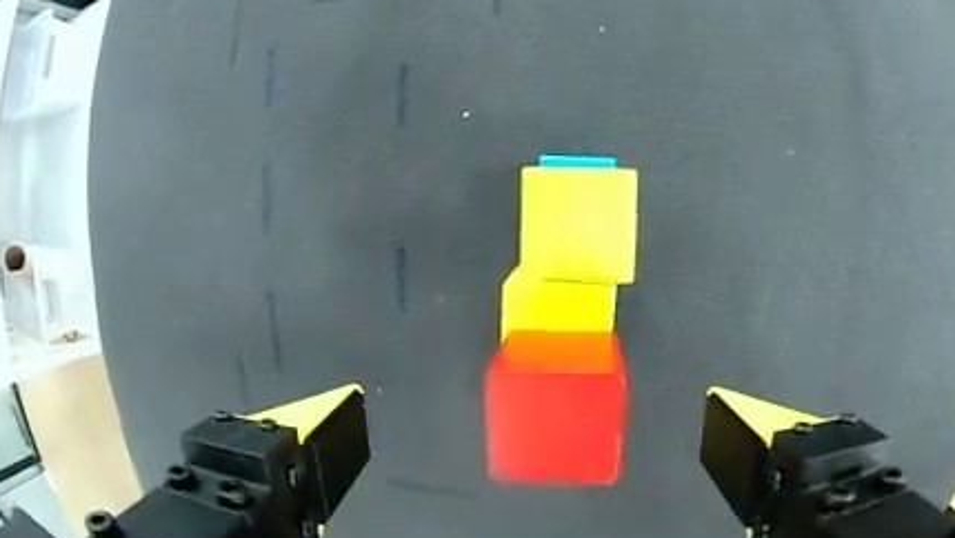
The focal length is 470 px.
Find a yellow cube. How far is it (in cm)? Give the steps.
Position in the image: (578, 212)
Opposite edges: (520, 225), (636, 225)
Span in pixels = 636 - 520 = 116 px
Actual span ~ 3.1 cm
Distance = focal length * actual span / span in pixels = 470 * 3.1 / 116 = 12.6 cm
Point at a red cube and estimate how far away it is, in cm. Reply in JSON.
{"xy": [558, 385], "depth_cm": 9.5}
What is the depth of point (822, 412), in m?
0.203
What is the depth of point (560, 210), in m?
0.123
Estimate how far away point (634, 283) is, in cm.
21.0
